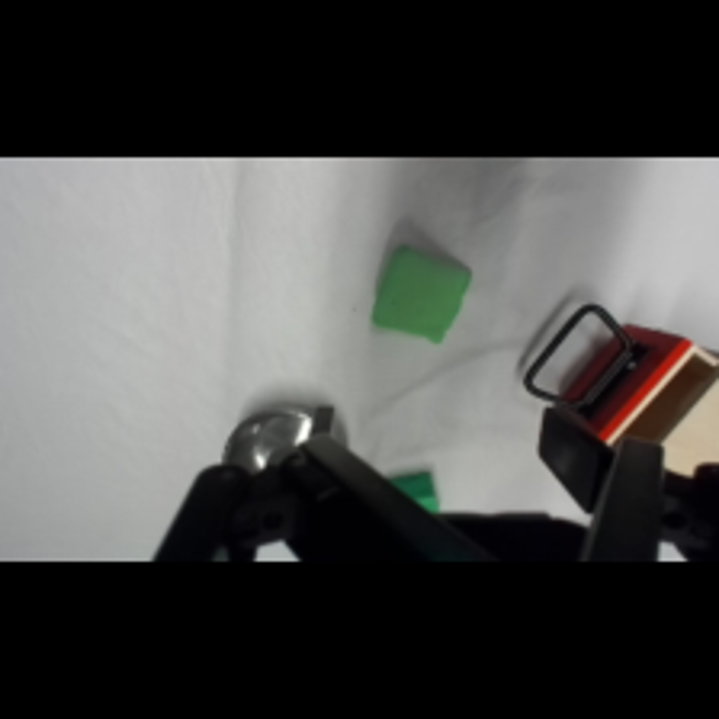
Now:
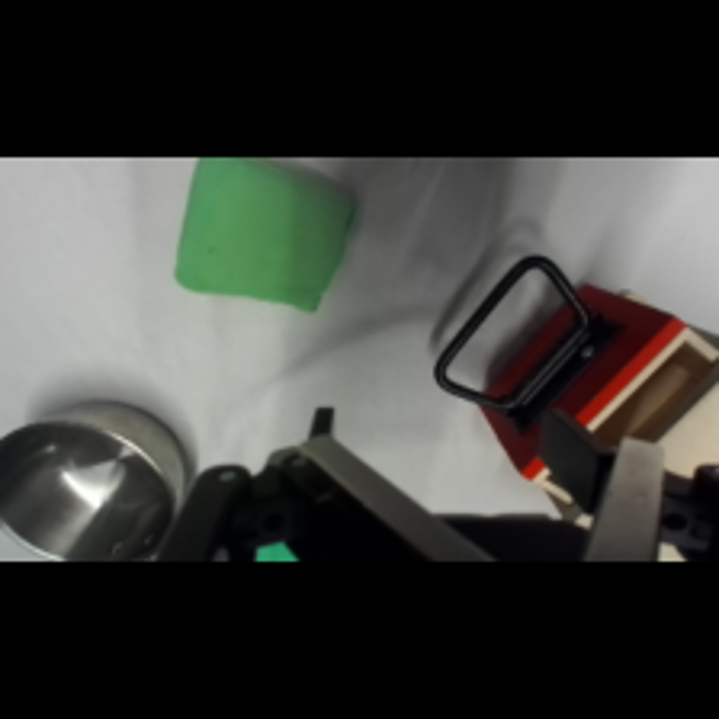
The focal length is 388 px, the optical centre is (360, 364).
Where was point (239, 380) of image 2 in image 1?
[383, 389]
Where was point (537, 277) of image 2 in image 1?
[593, 318]
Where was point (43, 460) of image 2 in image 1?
[251, 442]
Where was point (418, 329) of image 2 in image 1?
[509, 355]
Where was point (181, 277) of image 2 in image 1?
[375, 318]
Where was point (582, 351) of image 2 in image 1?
[628, 364]
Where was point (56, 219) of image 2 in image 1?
[287, 288]
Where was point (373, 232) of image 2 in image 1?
[480, 291]
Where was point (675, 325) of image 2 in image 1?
[686, 343]
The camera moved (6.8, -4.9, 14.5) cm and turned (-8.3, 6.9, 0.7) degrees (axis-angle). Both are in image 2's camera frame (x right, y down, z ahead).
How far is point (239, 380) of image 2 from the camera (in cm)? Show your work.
Same point in image 1: (383, 389)
Lens distortion: small
Without the rotation = (383, 389) rotated by (8.3, -6.9, -0.7) degrees = (336, 333)
Parallax in x = 336 - 239 = 97 px
Pixels from centre = 336 - 360 = -24 px
Depth = (focal length × move right - pixels from centre × move ahead) / parallax = (388 × 6.8 - (-24) × 14.5) / 97 = (2638.4 - (-348)) / 97 = 2986.4 / 97 = 30.8 cm
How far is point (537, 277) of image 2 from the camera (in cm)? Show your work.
Same point in image 1: (593, 318)
Lens distortion: small
Without the rotation = (593, 318) rotated by (8.3, -6.9, -0.7) degrees = (538, 262)
Parallax in y = 262 - 277 = -15 px
Pixels from centre = 262 - 364 = -102 px
Depth = (focal length × move down - pixels from centre × move ahead) / parallax = (388 × (-4.9) - (-102) × 14.5) / (-15) = (-1901.2 - (-1479)) / (-15) = -422.2 / (-15) = 28.1 cm
